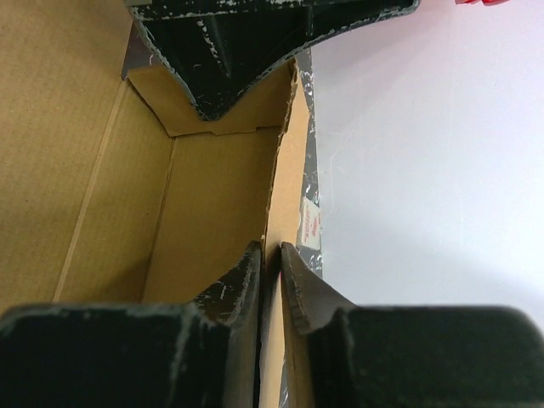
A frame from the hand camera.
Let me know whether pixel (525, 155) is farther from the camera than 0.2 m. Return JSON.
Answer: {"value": true}
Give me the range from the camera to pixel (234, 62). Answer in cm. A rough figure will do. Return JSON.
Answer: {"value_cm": 15}
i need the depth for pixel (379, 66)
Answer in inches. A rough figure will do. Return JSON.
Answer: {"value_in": 22}
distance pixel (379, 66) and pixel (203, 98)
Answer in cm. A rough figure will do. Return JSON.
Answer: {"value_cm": 49}
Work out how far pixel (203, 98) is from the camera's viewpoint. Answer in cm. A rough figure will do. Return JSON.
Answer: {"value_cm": 17}
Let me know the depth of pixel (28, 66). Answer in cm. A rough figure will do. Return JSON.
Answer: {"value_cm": 13}
